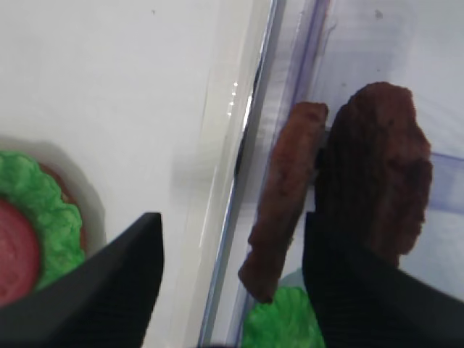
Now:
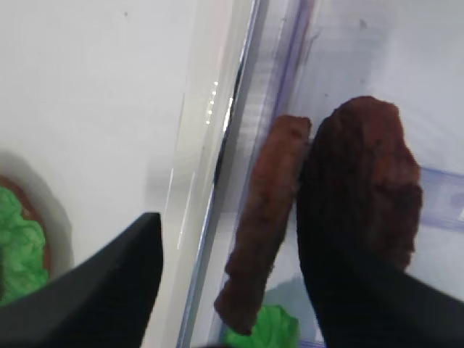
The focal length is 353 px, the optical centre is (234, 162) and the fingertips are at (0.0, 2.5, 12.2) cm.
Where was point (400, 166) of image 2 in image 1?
[411, 143]
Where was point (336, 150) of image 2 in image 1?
[353, 134]
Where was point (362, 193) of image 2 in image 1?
[376, 171]
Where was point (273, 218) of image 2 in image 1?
[291, 192]
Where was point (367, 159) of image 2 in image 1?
[380, 138]
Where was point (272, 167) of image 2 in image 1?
[290, 146]
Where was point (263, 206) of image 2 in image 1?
[282, 182]
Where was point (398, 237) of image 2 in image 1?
[408, 207]
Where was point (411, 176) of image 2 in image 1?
[422, 152]
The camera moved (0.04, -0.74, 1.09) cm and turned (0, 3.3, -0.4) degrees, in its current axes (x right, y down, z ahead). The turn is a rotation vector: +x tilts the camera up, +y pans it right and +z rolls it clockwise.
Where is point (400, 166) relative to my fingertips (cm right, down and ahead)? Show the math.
Same point in image 1: (411, 143)
Lens distortion: small
Without the rotation = (411, 143) rotated by (0, -3.3, 0.4) degrees = (386, 145)
Shift in y = 145 − 166 = -21 px
Pixels from centre = 145 − 162 = -17 px
Depth = (focal length × move down − pixels from centre × move ahead) ÷ shift = (353 × (-0.74) − (-17) × 1.09) ÷ (-21) = (-261.22 − (-18.53)) ÷ (-21) = -242.69 ÷ (-21) = 11.6 cm
Right of the camera = (x − centre x) × depth ÷ focal length = (400 − 234) × 11.6 ÷ 353 = 5.5 cm
Down from the camera = (y − centre y) × depth ÷ focal length = (166 − 162) × 11.6 ÷ 353 = 0.1 cm
From the fingertips = (right, down, depth) − fingertips = (5.5, 0.1, 11.6) − (0.0, 2.5, 12.2) = (5.5, -2.4, -0.6) cm
Between the fingers? no
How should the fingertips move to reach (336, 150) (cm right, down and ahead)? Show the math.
Same point in image 1: (353, 134)
Lens distortion: small
Without the rotation = (353, 134) rotated by (0, -3.3, 0.4) degrees = (331, 135)
Shift in y = 135 − 150 = -15 px
Pixels from centre = 135 − 162 = -27 px
Depth = (focal length × move down − pixels from centre × move ahead) ÷ shift = (353 × (-0.74) − (-27) × 1.09) ÷ (-15) = (-261.22 − (-29.43)) ÷ (-15) = -231.79 ÷ (-15) = 15.5 cm
Right of the camera = (x − centre x) × depth ÷ focal length = (336 − 234) × 15.5 ÷ 353 = 4.5 cm
Down from the camera = (y − centre y) × depth ÷ focal length = (150 − 162) × 15.5 ÷ 353 = -0.5 cm
From the fingertips = (right, down, depth) − fingertips = (4.5, -0.5, 15.5) − (0.0, 2.5, 12.2) = (4.5, -3.0, 3.3) cm
Between the fingers? no
